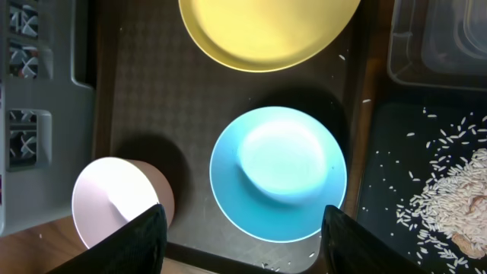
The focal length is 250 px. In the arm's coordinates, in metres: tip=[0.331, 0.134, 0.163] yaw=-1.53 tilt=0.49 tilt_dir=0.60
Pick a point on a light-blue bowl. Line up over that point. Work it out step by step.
Light-blue bowl: at (278, 168)
Where the gripper would land: (285, 167)
Error right in the picture ≈ -0.008 m
Error up in the picture ≈ -0.002 m
Picture right, in the arm's axes = (cos(yaw), sin(yaw)) = (cos(-1.53), sin(-1.53)) = (0.041, -0.999)
Picture up, in the arm's axes = (-sin(yaw), cos(yaw)) = (0.999, 0.041)
Move = error right × picture right + error up × picture up = -0.008 × (0.041, -0.999) + (-0.002) × (0.999, 0.041) = (-0.002, 0.008) m
Target = tip + move = (0.331, 0.134) + (-0.002, 0.008) = (0.329, 0.142) m
Distance to move = √((-0.002)² + 0.008²) = 0.008 m
Lined up before moving (within 0.02 m)? 0.008 < 0.02, so yes
